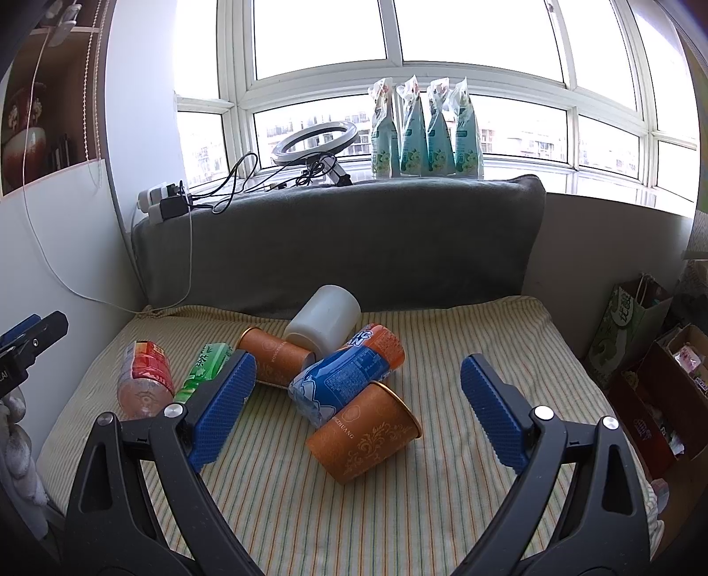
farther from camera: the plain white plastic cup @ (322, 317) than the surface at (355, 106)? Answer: No.
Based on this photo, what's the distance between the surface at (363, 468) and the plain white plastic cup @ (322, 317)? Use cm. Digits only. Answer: 18.8
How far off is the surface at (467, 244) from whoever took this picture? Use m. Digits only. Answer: 0.421
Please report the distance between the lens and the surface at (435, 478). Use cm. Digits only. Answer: 18.9
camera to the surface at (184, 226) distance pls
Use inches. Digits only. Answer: 17.5
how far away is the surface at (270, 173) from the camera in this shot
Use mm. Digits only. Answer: 1076
